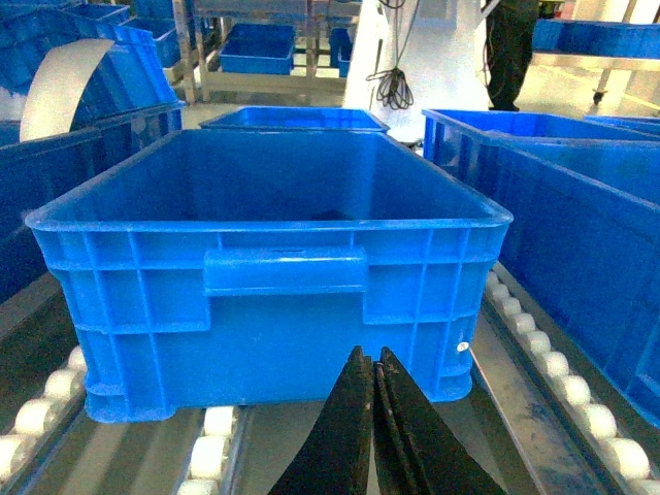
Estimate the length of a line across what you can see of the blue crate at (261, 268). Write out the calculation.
True span ≈ 29.3 cm
Opposite edges: (62, 282), (498, 253)
Apparent span = √((498 − 62)² + (282 − 253)²) = 437 px
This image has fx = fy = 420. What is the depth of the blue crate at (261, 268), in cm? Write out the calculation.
Depth = focal length × true span / apparent span = 420 × 29.3 / 437 = 28.2 cm
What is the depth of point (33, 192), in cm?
48.2
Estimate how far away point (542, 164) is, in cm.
49.1
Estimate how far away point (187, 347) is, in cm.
29.5
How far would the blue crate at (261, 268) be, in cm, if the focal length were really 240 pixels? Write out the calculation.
Depth = focal length × true span / apparent span = 240 × 29.3 / 437 = 16.1 cm
